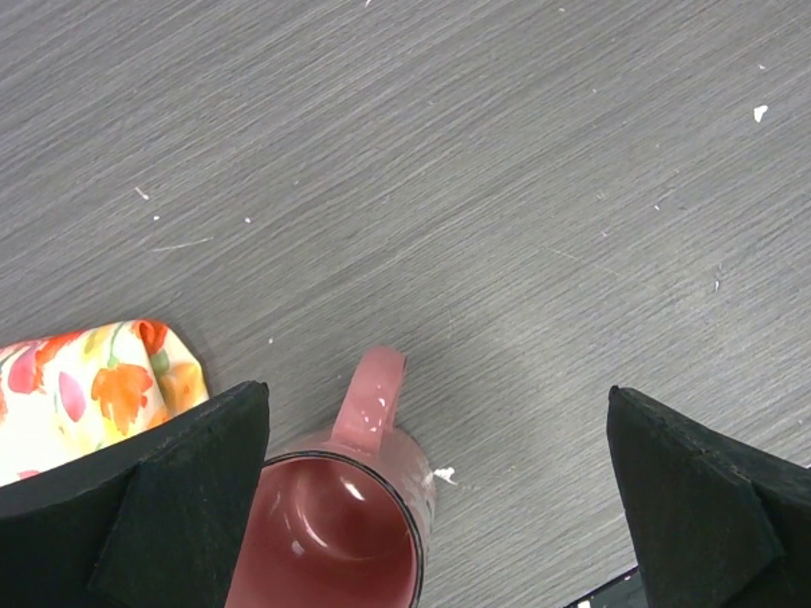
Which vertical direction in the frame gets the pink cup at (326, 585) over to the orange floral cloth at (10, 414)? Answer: Up.
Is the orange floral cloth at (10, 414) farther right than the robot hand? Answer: Nope.
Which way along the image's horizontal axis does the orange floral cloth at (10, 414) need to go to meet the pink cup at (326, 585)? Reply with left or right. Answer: Right.
